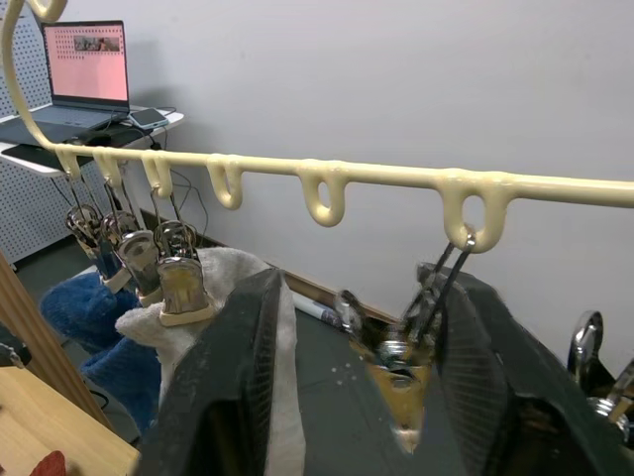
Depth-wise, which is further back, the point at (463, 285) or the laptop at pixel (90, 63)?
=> The laptop at pixel (90, 63).
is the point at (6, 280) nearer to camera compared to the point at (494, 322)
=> No.
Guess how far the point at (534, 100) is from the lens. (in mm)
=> 688 millimetres.
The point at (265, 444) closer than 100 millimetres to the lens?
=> Yes.
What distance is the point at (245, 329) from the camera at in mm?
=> 71 millimetres.
